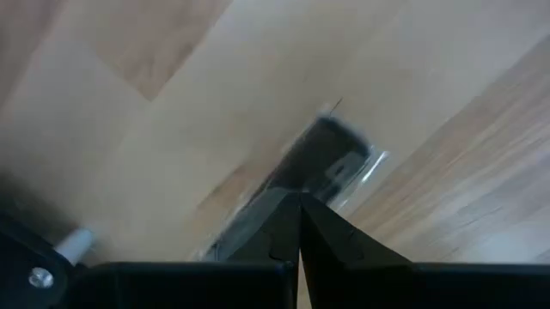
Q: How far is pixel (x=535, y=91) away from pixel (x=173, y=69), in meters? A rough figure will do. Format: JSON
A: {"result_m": 0.14}
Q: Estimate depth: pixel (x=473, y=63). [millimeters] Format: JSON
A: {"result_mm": 102}
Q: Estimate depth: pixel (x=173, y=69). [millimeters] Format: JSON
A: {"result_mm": 106}
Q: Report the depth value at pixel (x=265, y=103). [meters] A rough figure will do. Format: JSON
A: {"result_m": 0.11}
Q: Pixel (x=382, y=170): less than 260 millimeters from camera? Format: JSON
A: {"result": true}
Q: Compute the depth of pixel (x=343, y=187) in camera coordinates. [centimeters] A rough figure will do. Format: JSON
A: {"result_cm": 12}
